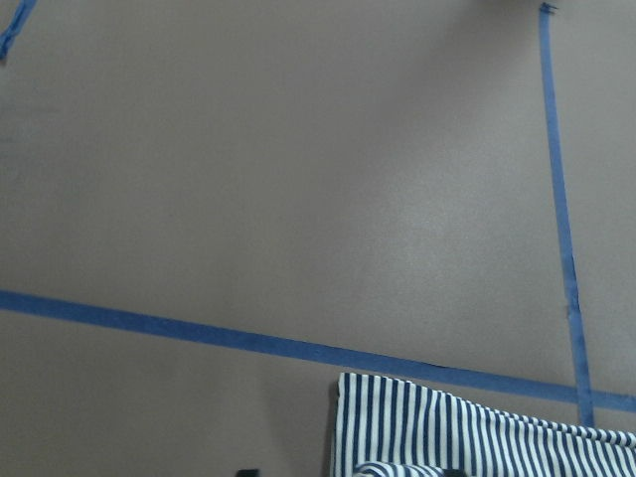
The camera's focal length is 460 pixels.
Would you say the spot at pixel 32,62 sits under 20 cm away from the camera? Yes or no? -> No
For the spot at pixel 218,366 and the spot at pixel 409,139, whose distance to the camera is larger? -> spot at pixel 409,139
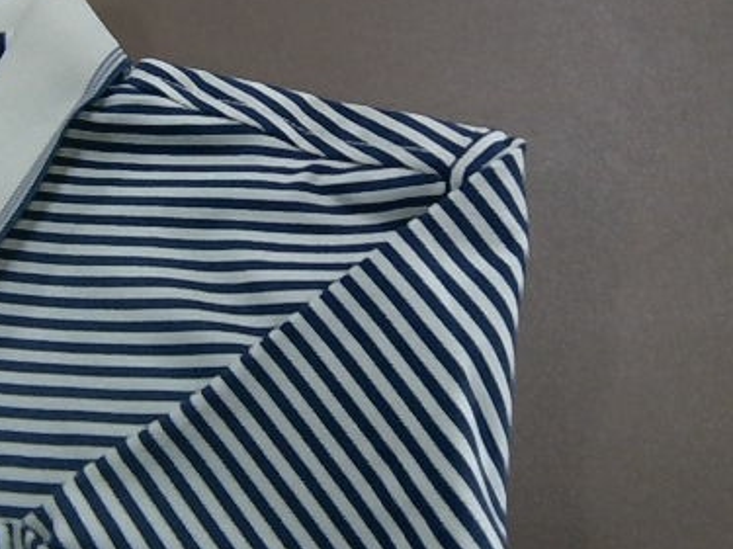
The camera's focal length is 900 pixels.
Would you say the spot at pixel 153,331 sits under 50 cm away from the camera? Yes or no? -> Yes
For the spot at pixel 460,503 and the spot at pixel 153,200, whose distance to the camera is larger? -> spot at pixel 153,200
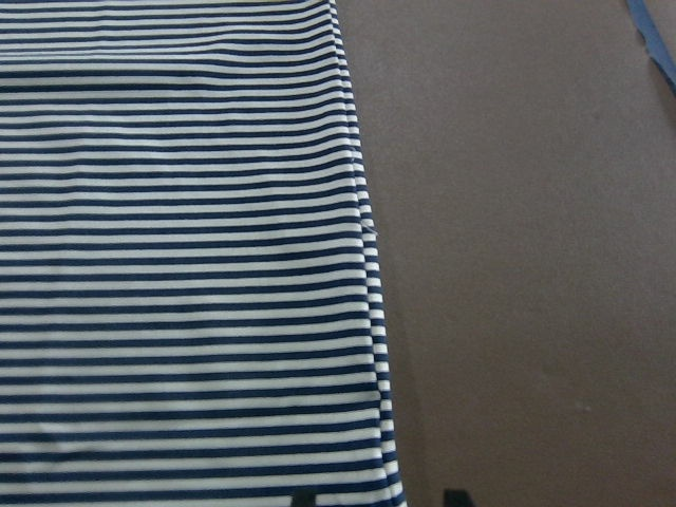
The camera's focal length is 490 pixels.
Would you say the spot at pixel 583,311 sits under 30 cm away from the camera? Yes or no? -> Yes
For the spot at pixel 298,59 and the spot at pixel 305,206, whose distance to the camera is larger? -> spot at pixel 298,59
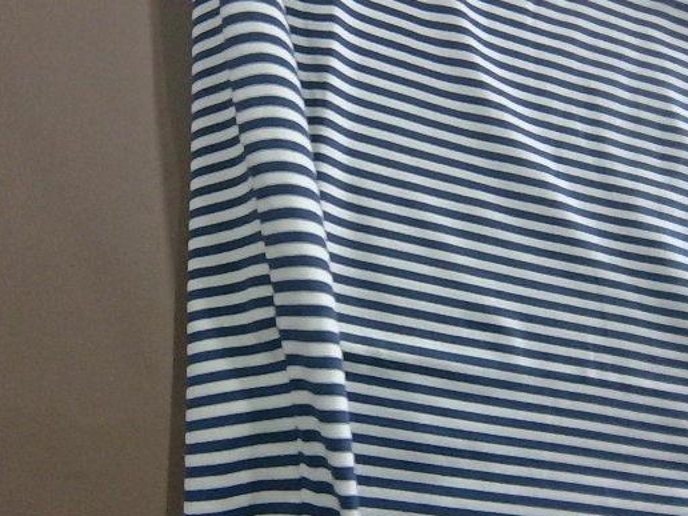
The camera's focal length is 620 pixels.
Would you say the spot at pixel 195,92 sits under 10 cm away from the camera? Yes or no? -> No
For the spot at pixel 614,66 and the spot at pixel 363,443, whose distance to the camera is larger? -> spot at pixel 614,66
